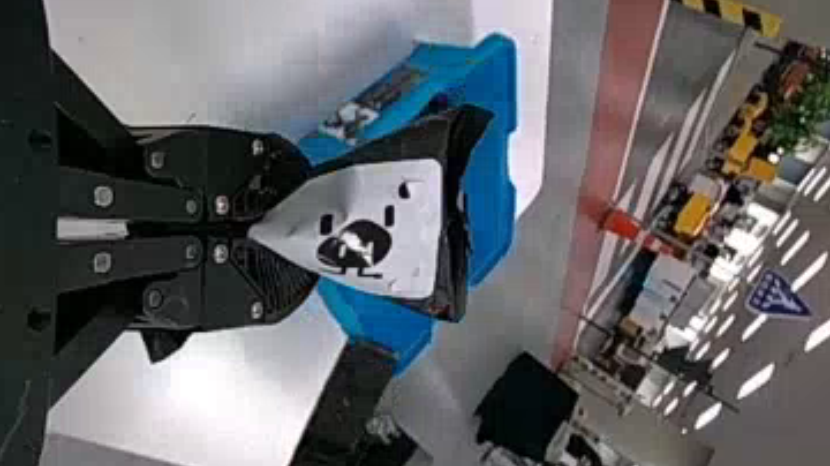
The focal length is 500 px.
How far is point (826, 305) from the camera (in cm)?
565.2
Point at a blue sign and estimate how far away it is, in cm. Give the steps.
Pixel: (775, 301)
Opposite edges: (777, 317), (784, 280)
Size in the image = sqrt((784 - 777)^2 + (317 - 280)^2) = 38 px
Physical size ≈ 34.3 cm
Depth = focal length * physical size / size in the image = 500 * 34.3 / 38 = 451.3 cm
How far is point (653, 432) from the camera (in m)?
7.128
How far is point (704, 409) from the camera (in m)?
7.132
